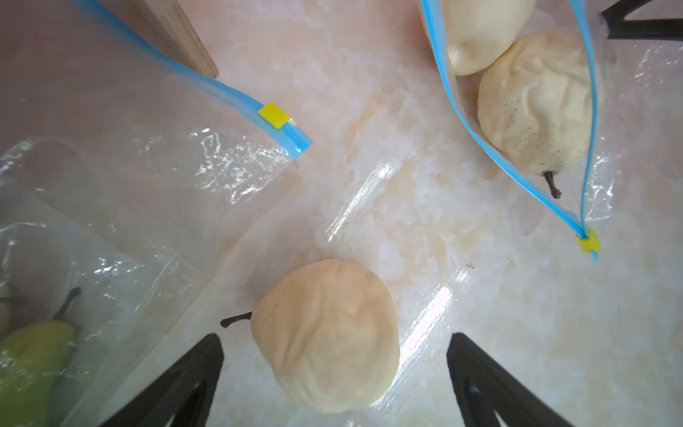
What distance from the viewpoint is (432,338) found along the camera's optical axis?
0.599ft

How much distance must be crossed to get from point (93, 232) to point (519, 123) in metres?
0.30

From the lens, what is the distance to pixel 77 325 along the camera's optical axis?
162 millimetres

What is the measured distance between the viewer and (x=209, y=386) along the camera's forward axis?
8.6 cm

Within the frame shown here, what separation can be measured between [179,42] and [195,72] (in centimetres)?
2.6

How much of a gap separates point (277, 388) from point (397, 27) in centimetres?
28.3

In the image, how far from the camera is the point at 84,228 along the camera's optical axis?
0.17 m

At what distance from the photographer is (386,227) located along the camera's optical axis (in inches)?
7.36

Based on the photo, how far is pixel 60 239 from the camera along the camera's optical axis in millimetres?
166

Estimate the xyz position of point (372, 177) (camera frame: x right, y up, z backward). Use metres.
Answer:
(0.028, 0.024, -0.189)

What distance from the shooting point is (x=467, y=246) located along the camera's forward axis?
0.627ft

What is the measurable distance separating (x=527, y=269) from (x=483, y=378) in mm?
162

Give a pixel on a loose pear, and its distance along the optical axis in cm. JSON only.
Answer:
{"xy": [325, 355], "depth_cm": 11.4}

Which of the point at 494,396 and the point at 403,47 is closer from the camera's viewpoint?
the point at 494,396

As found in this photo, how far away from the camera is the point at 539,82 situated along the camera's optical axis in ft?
0.47

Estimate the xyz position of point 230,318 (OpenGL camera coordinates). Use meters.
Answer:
(-0.076, -0.074, -0.172)

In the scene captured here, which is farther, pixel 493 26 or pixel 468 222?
pixel 468 222

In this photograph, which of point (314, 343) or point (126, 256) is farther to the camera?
point (126, 256)
